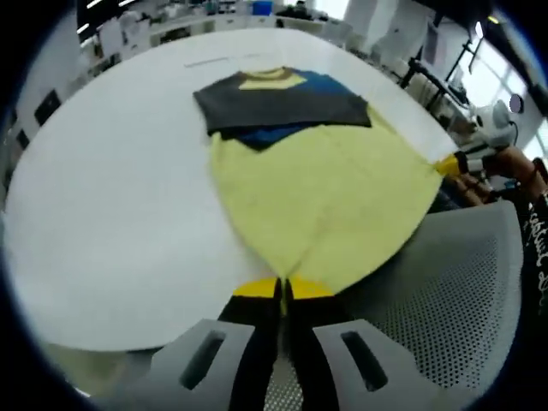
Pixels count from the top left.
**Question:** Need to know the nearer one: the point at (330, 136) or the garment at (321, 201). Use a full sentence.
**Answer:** When the point at (330, 136) and the garment at (321, 201) are compared by distance to the camera, the closer is the garment at (321, 201).

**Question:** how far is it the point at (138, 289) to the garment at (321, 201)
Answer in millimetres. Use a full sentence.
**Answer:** Taking depth into account, the point at (138, 289) and the garment at (321, 201) are 217mm apart.

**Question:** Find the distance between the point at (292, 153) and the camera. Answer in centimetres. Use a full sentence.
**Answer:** The camera sees the point at (292, 153) at a depth of 22.9cm.

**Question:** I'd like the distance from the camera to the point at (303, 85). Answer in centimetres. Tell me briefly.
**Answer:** From the lens, the point at (303, 85) is about 32.5cm away.

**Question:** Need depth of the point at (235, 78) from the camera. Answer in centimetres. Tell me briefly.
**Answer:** The point at (235, 78) appears at a camera distance of 31.0cm.

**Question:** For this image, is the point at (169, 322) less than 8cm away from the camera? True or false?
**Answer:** False.

